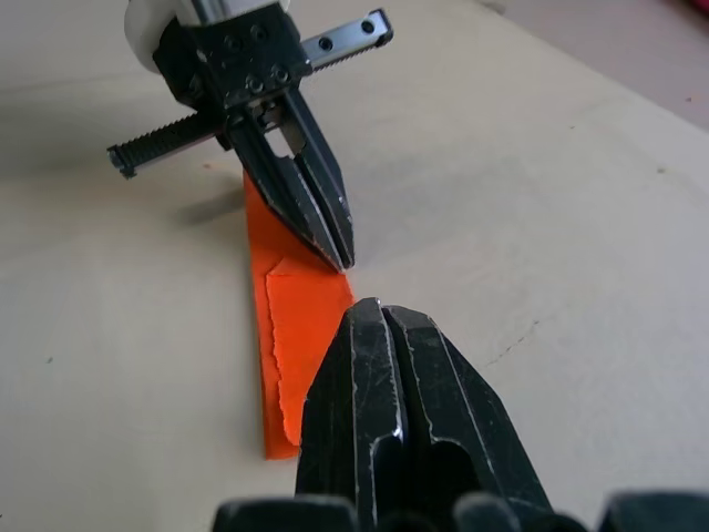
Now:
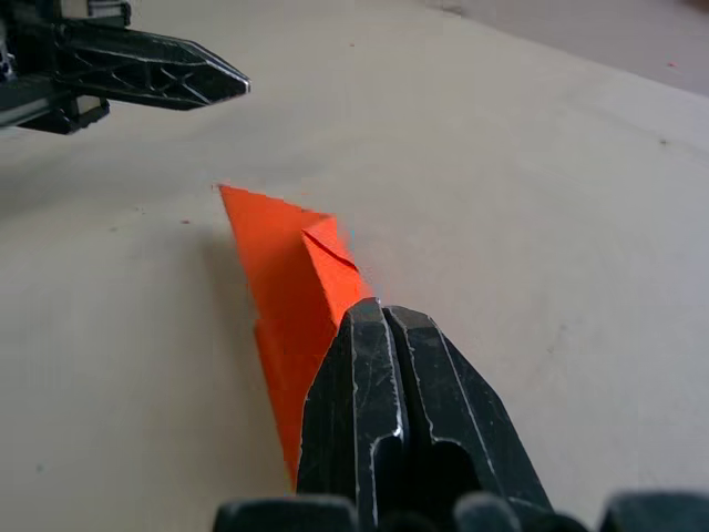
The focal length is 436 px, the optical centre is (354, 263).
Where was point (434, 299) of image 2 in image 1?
[414, 259]
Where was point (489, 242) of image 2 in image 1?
[476, 217]
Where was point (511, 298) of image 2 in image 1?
[485, 270]
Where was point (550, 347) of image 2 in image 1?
[511, 318]
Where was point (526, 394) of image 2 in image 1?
[481, 354]
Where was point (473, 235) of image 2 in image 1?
[462, 208]
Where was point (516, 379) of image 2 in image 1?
[475, 341]
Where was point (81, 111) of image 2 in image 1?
moved
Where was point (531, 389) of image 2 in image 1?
[486, 351]
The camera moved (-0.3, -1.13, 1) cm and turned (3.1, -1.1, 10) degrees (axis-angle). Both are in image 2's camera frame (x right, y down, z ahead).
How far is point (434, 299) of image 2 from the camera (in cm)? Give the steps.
In image 1: (414, 259)
Lens distortion: small
With the camera's turn undone = (414, 259) rotated by (-3.1, 1.1, -10) degrees = (423, 271)
Shift in y = 271 - 299 = -28 px
Pixels from centre = 271 - 263 = 8 px
Depth = (focal length * move down - pixels from centre * move ahead) / shift = (436 * (-1.13) - 8 * 1) / (-28) = (-492.68 - 8) / (-28) = -500.68 / (-28) = 17.9 cm
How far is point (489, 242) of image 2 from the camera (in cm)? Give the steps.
In image 1: (476, 217)
Lens distortion: small
With the camera's turn undone = (476, 217) rotated by (-3.1, 1.1, -10) degrees = (477, 219)
Shift in y = 219 - 242 = -23 px
Pixels from centre = 219 - 263 = -44 px
Depth = (focal length * move down - pixels from centre * move ahead) / shift = (436 * (-1.13) - (-44) * 1) / (-23) = (-492.68 - (-44)) / (-23) = -448.68 / (-23) = 19.5 cm
